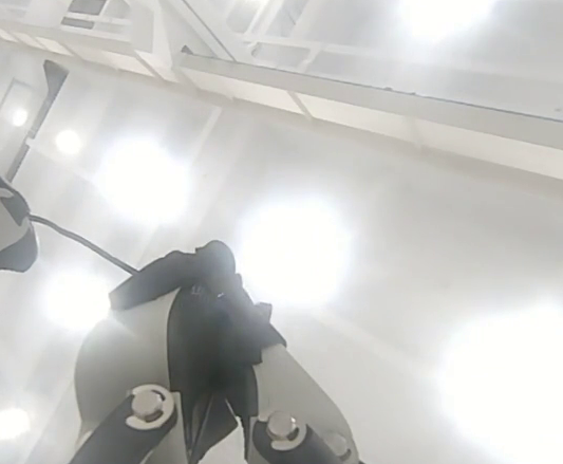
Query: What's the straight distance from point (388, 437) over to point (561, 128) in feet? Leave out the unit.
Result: 9.7
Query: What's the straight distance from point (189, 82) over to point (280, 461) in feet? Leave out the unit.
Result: 21.2
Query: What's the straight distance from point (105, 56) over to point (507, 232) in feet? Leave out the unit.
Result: 17.4
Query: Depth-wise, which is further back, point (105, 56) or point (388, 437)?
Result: point (105, 56)
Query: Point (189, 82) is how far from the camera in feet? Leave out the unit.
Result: 20.2
